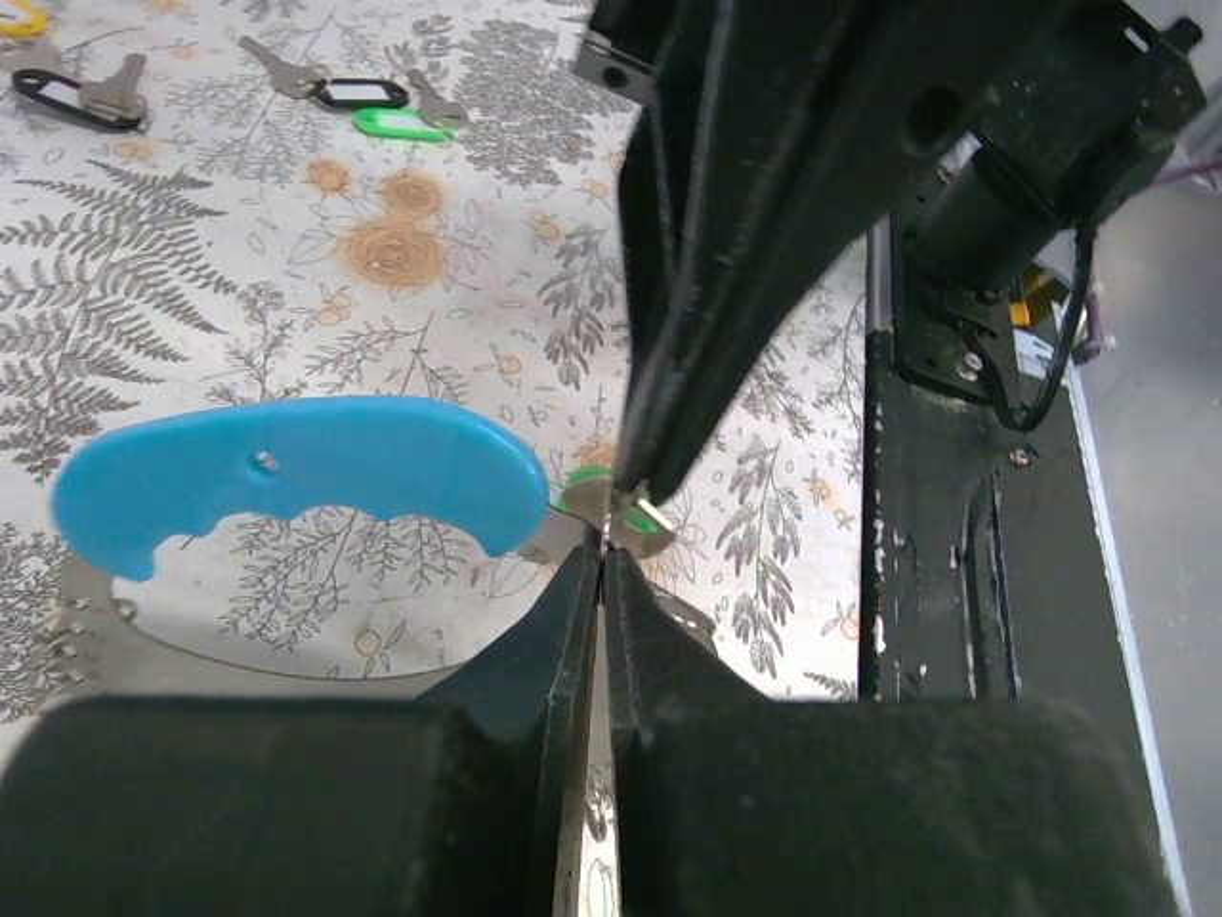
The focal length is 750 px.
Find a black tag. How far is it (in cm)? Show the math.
Position in the image: (337, 94)
Edge pixels: (316, 93), (405, 93)
Apparent size = 405 - 316 = 89 px
Actual size ≈ 4.6 cm
Depth = focal length * actual size / apparent size = 750 * 4.6 / 89 = 38.8 cm
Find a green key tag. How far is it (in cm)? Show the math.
Position in the image: (379, 123)
Edge pixels: (353, 119), (431, 127)
Apparent size = sqrt((431 - 353)^2 + (127 - 119)^2) = 78 px
Actual size ≈ 3.8 cm
Depth = focal length * actual size / apparent size = 750 * 3.8 / 78 = 36.5 cm
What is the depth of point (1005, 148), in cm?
34.6
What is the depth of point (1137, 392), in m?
0.425
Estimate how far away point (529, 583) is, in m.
0.268
